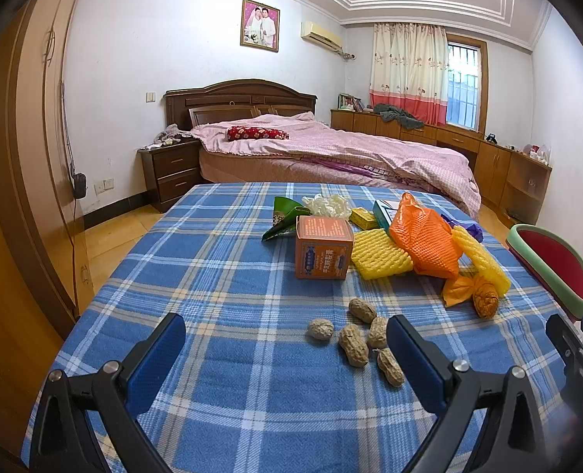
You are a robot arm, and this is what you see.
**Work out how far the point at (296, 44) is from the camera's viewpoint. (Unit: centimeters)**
237.0 centimeters.

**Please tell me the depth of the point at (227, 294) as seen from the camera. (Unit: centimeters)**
19.8 centimeters.

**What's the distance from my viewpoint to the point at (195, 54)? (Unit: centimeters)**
159.9 centimeters.

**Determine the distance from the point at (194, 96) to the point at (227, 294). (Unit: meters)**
2.226 meters.

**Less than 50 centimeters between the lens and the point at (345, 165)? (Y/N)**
N.

